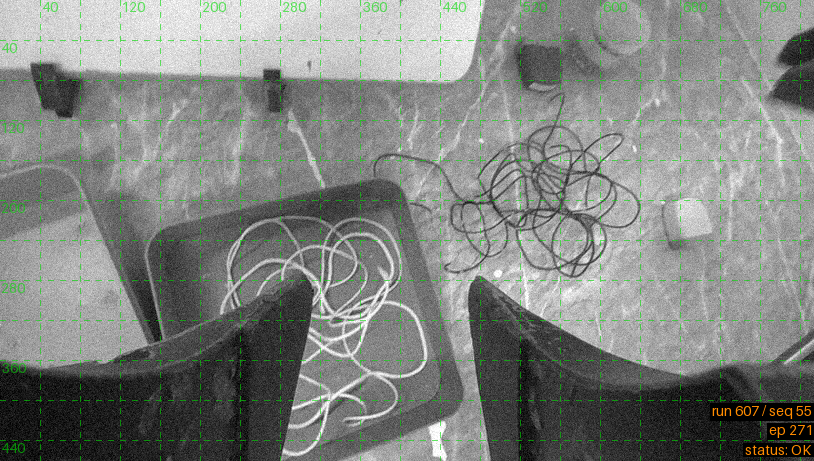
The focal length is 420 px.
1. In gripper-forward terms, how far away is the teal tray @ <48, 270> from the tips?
That'd be 8.0 cm.
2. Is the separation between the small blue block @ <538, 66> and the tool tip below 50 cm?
Yes.
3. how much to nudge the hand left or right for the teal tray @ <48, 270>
Just about 24.9 cm to the left.
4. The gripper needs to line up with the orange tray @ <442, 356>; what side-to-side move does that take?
Estimate: 3.5 cm to the right.
